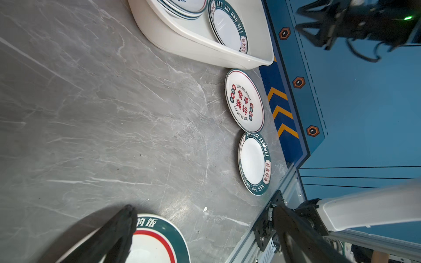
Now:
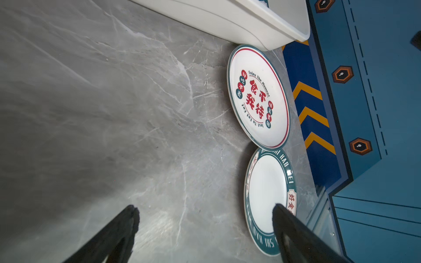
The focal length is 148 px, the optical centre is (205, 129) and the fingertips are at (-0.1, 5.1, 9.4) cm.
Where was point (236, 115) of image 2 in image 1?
[231, 113]
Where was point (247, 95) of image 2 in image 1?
[236, 100]
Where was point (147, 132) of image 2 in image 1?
[188, 123]
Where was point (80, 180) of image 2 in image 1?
[165, 145]
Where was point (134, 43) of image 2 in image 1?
[177, 77]
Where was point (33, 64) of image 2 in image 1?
[144, 93]
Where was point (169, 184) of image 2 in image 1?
[200, 150]
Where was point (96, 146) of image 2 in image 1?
[169, 130]
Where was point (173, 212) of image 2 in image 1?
[203, 165]
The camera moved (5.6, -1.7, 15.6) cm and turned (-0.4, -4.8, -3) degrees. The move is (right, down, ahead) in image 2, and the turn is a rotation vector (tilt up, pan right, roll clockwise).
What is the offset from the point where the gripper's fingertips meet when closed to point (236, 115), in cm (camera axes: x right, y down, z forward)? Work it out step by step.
Same point in image 1: (231, 113)
Lens distortion: small
Corrected for the turn = (231, 113) rotated by (0.4, 4.8, 3) degrees = (245, 113)
Disparity in x = 245 - 236 = 9 px, too small to triangulate
Estimated depth ≈ 22.4 cm
Right of the camera ≈ 4.8 cm
Down from the camera ≈ -1.9 cm
From the fingertips = (right, down, depth) - fingertips = (4.8, -1.9, 22.4) - (-0.1, 5.1, 9.4) = (4.9, -7.0, 13.0) cm
Between the fingers? no
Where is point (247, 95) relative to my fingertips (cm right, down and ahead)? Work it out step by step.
Same point in image 1: (236, 100)
Lens distortion: small
Corrected for the turn = (236, 100) rotated by (0.4, 4.8, 3) degrees = (251, 100)
Disparity in y = 100 - 95 = 5 px, too small to triangulate
Estimated depth ≈ 28.7 cm
Right of the camera ≈ 8.1 cm
Down from the camera ≈ -6.1 cm
From the fingertips = (right, down, depth) - fingertips = (8.1, -6.1, 28.7) - (-0.1, 5.1, 9.4) = (8.2, -11.2, 19.3) cm
Between the fingers? no
